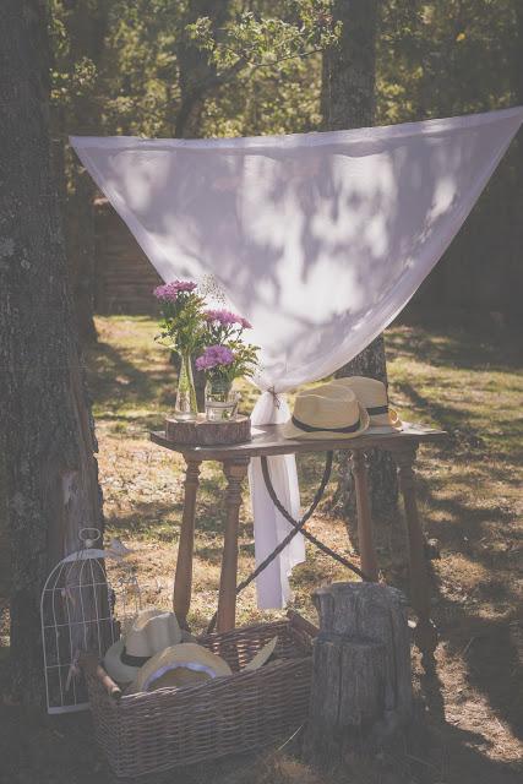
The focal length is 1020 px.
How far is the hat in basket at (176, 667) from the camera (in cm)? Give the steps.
Edges: (133, 688), (229, 667)
Physical size ≈ 35.2 cm
Size in the image = √((229 − 133)² + (688 − 667)²) = 98 px
Distance from the camera = focal length × physical size ÷ size in the image = 1020 × 35.2 ÷ 98 = 366.4 cm
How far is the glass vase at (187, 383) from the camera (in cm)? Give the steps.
Edges: (185, 354), (184, 420)
Physical size ≈ 27.8 cm
Size in the image = √((185 − 184)² + (420 − 354)²) = 66 px
Distance from the camera = focal length × physical size ÷ size in the image = 1020 × 27.8 ÷ 66 = 429.6 cm
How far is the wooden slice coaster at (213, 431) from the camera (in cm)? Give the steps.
Edges: (164, 431), (250, 430)
Physical size ≈ 35.1 cm
Size in the image = √((250 − 164)² + (431 − 430)²) = 86 px
Distance from the camera = focal length × physical size ÷ size in the image = 1020 × 35.1 ÷ 86 = 416.3 cm
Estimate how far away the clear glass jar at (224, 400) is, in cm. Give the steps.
Edges: (222, 379), (222, 421)
Physical size ≈ 17.6 cm
Size in the image = 421 − 379 = 42 px
Distance from the camera = focal length × physical size ÷ size in the image = 1020 × 17.6 ÷ 42 = 427.4 cm
